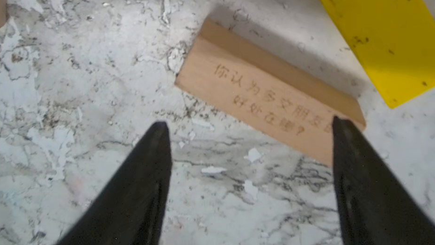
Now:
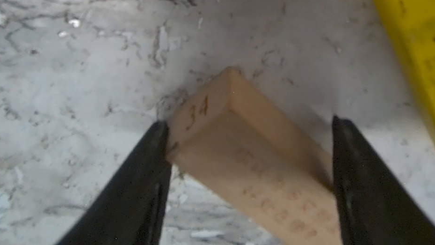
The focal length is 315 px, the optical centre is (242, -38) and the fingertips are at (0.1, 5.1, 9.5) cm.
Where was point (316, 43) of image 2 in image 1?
[269, 2]
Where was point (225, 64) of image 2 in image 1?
[206, 18]
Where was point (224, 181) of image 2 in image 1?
[217, 95]
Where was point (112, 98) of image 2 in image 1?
[137, 50]
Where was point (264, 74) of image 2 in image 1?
[237, 27]
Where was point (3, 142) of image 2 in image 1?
[70, 87]
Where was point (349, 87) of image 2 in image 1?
[299, 36]
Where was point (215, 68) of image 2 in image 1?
[201, 23]
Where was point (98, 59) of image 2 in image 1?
[127, 21]
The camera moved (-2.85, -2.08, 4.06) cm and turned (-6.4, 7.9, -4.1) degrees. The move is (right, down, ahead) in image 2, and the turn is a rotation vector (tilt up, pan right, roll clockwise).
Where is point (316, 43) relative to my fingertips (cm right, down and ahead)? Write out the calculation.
Same point in image 1: (269, 2)
Lens distortion: small
With the camera's turn undone = (269, 2) rotated by (6.4, -7.9, 4.1) degrees = (224, -33)
Parallax in x = 224 - 316 = -92 px
Pixels from centre = 224 - 242 = -18 px
Depth = (focal length * move right - pixels from centre * move ahead) / parallax = (315 * (-2.85) - (-18) * 4.06) / (-92) = (-897.75 - (-73.08)) / (-92) = -824.67 / (-92) = 9.0 cm
Right of the camera ≈ 2.1 cm
Down from the camera ≈ 2.1 cm
Offset = (right, down, depth) - fingertips = (2.1, 2.1, 9.0) - (0.1, 5.1, 9.5) = (2.0, -3.0, -0.5) cm
If I closed now, would that point be between the fingertips? no
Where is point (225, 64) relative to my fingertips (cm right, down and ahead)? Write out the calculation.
Same point in image 1: (206, 18)
Lens distortion: small
With the camera's turn undone = (206, 18) rotated by (6.4, -7.9, 4.1) degrees = (159, -21)
Parallax in y = -21 - 64 = -85 px
Pixels from centre = -21 - (-38) = 17 px
Depth = (focal length * move down - pixels from centre * move ahead) / parallax = (315 * (-2.08) - 17 * 4.06) / (-85) = (-655.2 - 69.02) / (-85) = -724.22 / (-85) = 8.5 cm
Right of the camera ≈ -0.5 cm
Down from the camera ≈ 2.6 cm
Offset = (right, down, depth) - fingertips = (-0.5, 2.6, 8.5) - (0.1, 5.1, 9.5) = (-0.6, -2.5, -1.0) cm
If I closed now, would that point be between the fingertips? no
